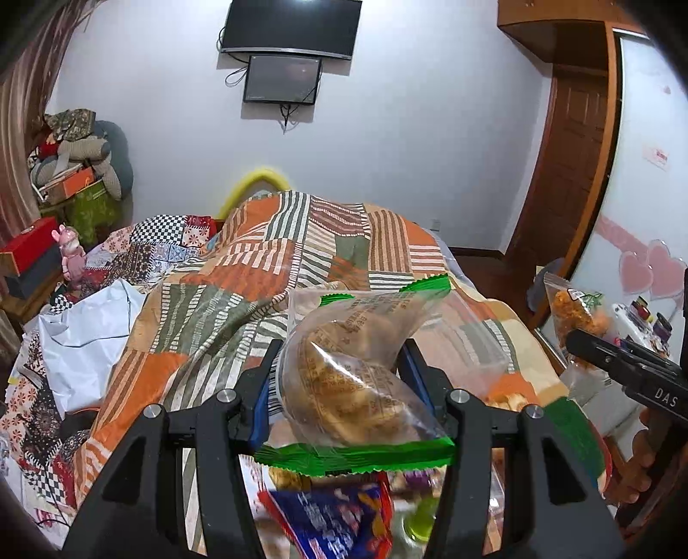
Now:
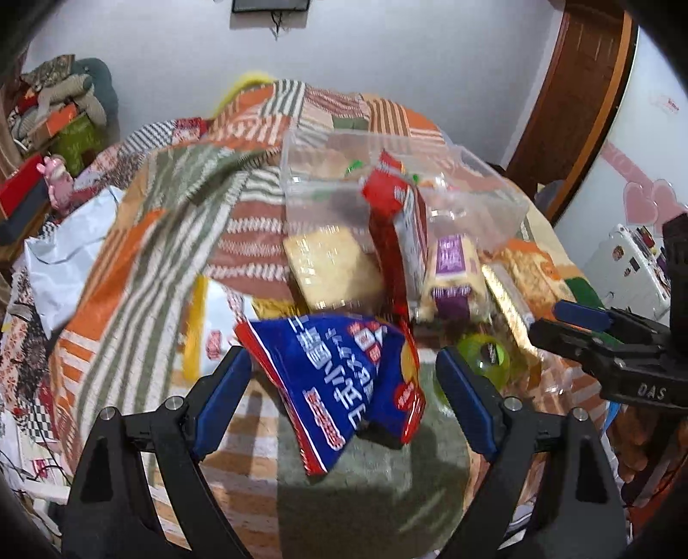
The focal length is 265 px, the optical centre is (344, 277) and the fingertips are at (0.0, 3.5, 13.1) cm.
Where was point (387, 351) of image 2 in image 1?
[363, 524]
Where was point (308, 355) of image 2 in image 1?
[311, 521]
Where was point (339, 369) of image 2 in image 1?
[331, 531]
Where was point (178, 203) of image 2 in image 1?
[194, 355]
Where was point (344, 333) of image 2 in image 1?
[335, 510]
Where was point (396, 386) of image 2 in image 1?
[369, 540]
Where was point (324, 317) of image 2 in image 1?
[322, 495]
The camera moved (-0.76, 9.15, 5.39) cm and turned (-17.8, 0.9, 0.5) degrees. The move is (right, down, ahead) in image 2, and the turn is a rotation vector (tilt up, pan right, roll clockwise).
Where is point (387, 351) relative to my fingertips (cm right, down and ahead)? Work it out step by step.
Same point in image 1: (363, 524)
Lens distortion: too large to triangulate
Estimated depth: about 11.8 cm
Right of the camera = (x - centre x) * depth / focal length = (387 - 344) * 11.8 / 265 = 1.9 cm
Down from the camera = (y - centre y) * depth / focal length = (351 - 277) * 11.8 / 265 = 3.3 cm
Offset = (right, down, depth) - fingertips = (1.9, 3.3, 11.8) - (0.0, 3.5, 13.1) = (1.9, -0.2, -1.3) cm
Between the fingers? yes
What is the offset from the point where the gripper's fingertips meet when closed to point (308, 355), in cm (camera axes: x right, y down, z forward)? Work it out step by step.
Same point in image 1: (311, 521)
Lens distortion: too large to triangulate
Estimated depth: about 12.0 cm
Right of the camera: about -1.7 cm
Down from the camera: about 3.7 cm
Offset = (right, down, depth) - fingertips = (-1.7, 3.7, 12.0) - (0.0, 3.5, 13.1) = (-1.7, 0.2, -1.1) cm
Between the fingers? yes
